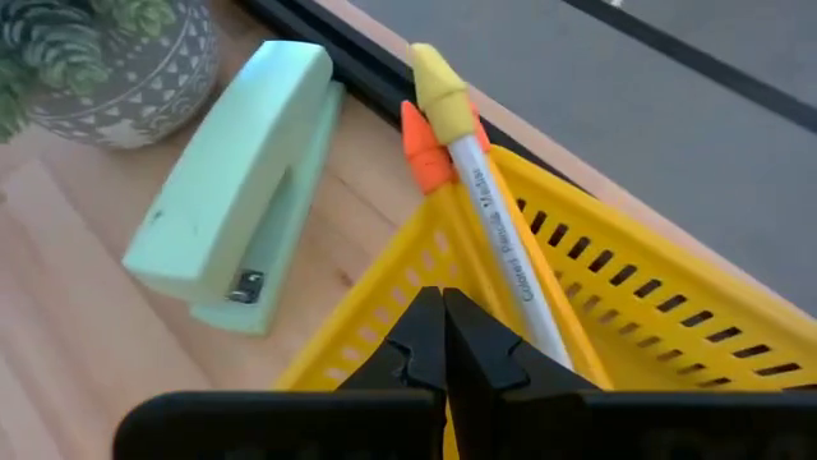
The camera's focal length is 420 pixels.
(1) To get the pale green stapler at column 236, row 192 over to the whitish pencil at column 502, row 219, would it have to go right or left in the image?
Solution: right
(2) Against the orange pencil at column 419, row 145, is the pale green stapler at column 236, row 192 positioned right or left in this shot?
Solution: left
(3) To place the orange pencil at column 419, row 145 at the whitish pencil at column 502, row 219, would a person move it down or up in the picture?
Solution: down
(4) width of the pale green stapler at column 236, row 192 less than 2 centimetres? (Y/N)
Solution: N
